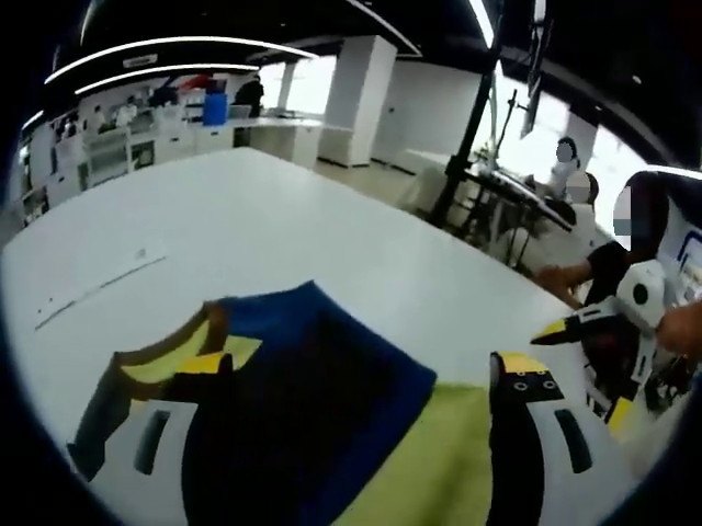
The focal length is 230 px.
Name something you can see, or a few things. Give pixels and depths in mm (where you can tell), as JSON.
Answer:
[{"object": "garment", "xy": [329, 384], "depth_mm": 156}, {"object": "table", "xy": [99, 290]}, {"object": "black stand", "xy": [474, 124], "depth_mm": 490}]

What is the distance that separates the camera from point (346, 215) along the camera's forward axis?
1.347 ft

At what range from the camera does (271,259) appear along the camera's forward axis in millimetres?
270

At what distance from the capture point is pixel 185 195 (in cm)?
36.2

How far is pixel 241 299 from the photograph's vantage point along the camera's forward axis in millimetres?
205

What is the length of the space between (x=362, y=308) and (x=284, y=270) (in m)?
0.10

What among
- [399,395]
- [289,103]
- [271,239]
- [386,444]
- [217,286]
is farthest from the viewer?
[289,103]

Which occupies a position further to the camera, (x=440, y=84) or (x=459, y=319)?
(x=440, y=84)

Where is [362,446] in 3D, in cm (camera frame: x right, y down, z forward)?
(0.1, 12.8, 12.1)

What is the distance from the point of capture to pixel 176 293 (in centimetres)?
18.7

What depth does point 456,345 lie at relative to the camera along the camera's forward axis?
0.713 ft

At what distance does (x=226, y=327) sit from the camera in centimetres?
17.4

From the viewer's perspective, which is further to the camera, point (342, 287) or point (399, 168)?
point (399, 168)

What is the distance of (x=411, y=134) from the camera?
12.987 ft

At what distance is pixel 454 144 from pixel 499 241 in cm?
300.3

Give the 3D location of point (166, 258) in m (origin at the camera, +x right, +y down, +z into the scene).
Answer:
(-0.248, -0.001, 0.220)

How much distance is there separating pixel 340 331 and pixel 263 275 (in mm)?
112

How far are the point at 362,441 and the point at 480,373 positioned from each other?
0.14m
